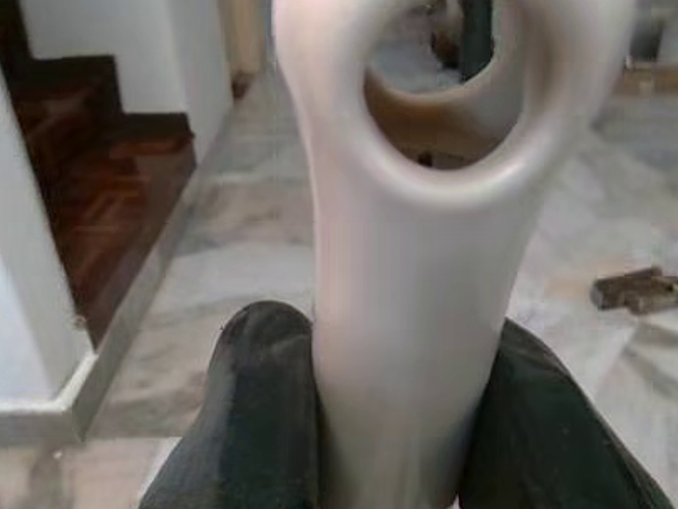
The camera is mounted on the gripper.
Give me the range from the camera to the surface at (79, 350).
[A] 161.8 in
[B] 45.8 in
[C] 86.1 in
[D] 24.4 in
[B] 45.8 in

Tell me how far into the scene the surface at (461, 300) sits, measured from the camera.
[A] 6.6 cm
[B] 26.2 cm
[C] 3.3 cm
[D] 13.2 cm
[A] 6.6 cm

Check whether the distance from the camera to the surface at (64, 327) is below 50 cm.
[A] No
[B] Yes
[A] No

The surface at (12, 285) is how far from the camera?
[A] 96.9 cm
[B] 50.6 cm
[A] 96.9 cm

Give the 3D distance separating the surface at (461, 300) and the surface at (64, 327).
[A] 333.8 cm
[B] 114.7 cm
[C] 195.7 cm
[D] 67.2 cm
[B] 114.7 cm

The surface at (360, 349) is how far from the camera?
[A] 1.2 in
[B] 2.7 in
[B] 2.7 in

